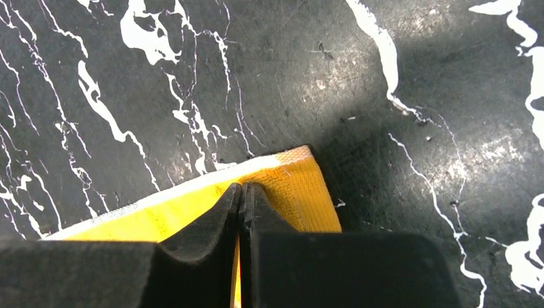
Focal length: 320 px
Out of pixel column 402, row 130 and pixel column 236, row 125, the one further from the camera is pixel column 236, row 125.
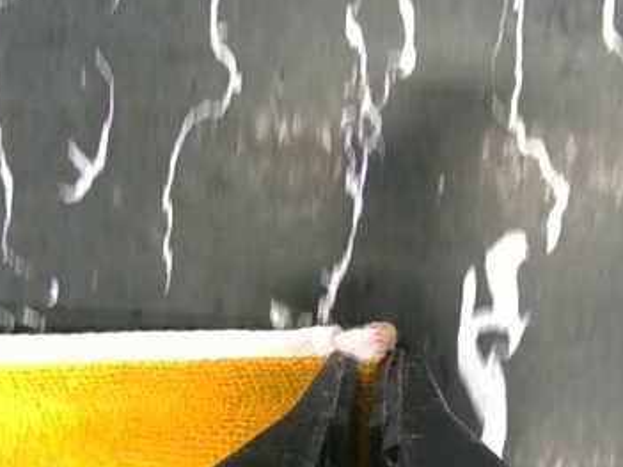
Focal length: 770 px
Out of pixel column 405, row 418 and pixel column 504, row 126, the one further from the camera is pixel column 504, row 126.
